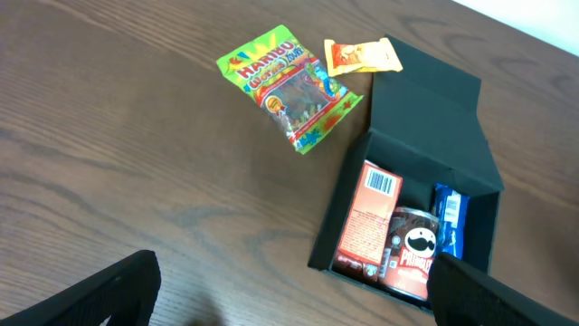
farther of the spot at pixel (522, 14) and the spot at pixel (112, 116)	The spot at pixel (522, 14)
the spot at pixel (316, 158) distance from lens	434 mm
depth reading for the spot at pixel (510, 284)	437 mm
camera depth of the spot at pixel (255, 208)	399 mm
depth of the spot at pixel (430, 164)	392 mm
the spot at pixel (510, 284) ↔ the spot at pixel (430, 164) distance	236 mm
